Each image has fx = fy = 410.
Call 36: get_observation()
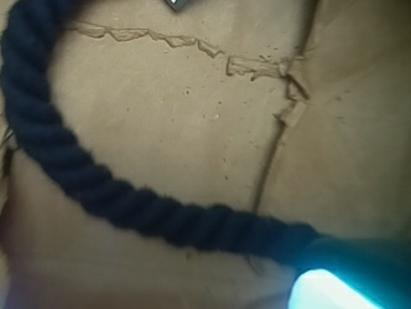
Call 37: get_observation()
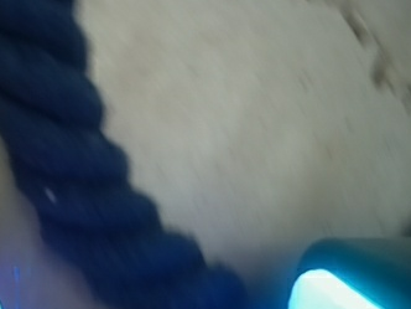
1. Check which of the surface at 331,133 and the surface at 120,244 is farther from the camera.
surface at 331,133
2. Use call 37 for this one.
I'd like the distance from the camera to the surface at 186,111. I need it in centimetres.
8.9
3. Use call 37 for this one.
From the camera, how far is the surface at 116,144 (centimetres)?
8.2
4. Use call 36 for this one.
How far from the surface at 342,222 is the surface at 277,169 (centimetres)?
3.4
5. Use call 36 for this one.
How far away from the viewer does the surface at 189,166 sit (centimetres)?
17.2
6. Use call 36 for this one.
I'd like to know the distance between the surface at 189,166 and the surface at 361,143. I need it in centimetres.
7.0
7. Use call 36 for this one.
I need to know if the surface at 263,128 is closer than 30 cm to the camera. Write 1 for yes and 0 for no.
1
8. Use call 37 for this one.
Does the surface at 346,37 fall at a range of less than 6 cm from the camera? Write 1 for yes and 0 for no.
0
